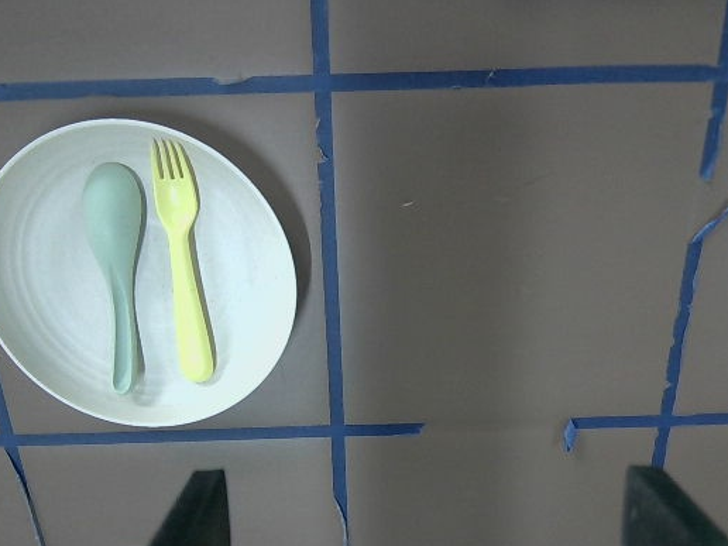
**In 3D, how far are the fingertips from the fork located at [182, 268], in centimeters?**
30.3

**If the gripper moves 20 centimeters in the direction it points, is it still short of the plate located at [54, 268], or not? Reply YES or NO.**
YES

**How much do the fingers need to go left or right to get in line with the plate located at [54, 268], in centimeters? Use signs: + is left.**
22.7

